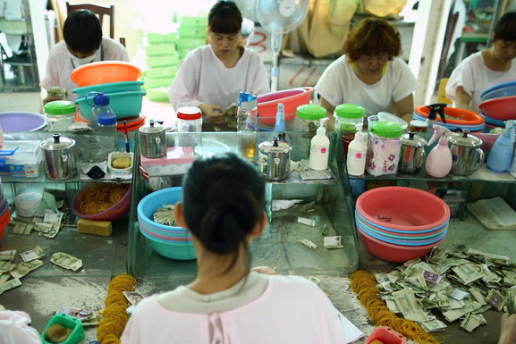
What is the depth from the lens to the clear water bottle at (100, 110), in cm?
270.5
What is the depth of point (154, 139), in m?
2.31
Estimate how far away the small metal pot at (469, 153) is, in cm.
245.5
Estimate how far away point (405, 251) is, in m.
2.27
